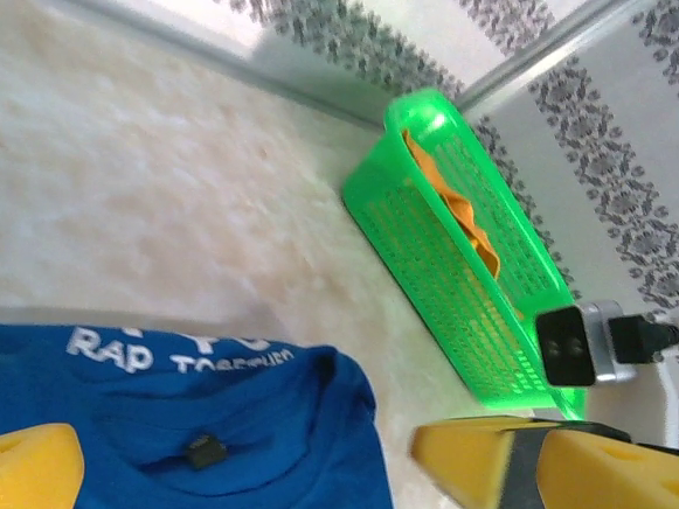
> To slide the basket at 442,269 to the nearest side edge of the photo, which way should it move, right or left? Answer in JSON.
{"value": "right"}
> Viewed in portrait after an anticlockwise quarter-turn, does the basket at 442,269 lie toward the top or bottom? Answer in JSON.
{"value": "top"}
